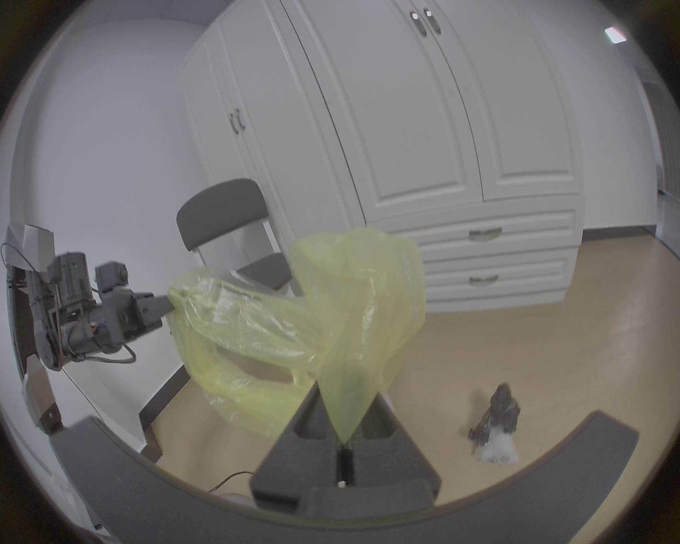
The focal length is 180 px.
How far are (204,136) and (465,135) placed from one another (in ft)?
3.82

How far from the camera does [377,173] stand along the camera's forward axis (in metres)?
0.54

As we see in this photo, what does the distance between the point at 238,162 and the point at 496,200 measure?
1.02 metres

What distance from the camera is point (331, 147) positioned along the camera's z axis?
0.55 meters

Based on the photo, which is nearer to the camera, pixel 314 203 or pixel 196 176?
pixel 314 203

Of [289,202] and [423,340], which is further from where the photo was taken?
[289,202]

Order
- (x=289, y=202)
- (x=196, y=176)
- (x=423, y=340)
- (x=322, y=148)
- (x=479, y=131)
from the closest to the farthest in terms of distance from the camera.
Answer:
1. (x=479, y=131)
2. (x=322, y=148)
3. (x=423, y=340)
4. (x=289, y=202)
5. (x=196, y=176)

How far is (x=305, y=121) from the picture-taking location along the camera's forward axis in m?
0.52

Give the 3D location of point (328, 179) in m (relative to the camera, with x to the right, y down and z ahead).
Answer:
(-0.038, -0.331, 0.614)

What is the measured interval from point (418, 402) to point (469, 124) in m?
0.81

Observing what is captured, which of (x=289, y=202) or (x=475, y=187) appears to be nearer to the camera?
(x=475, y=187)

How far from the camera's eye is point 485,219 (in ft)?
1.55

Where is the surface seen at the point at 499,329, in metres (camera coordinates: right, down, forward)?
(0.587, 0.210, 0.529)

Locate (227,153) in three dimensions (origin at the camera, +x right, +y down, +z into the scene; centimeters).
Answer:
(-53.3, -57.0, 69.7)

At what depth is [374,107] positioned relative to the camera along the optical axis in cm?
43.4

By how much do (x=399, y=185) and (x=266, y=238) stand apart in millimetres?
663

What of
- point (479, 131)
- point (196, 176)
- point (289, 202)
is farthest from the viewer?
point (196, 176)

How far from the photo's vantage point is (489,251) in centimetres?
51.1

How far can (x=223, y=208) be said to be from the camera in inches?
25.35

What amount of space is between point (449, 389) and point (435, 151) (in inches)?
27.71

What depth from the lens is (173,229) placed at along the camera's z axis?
0.83m

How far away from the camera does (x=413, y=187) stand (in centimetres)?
52.4

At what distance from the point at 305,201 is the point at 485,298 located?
31.95 inches
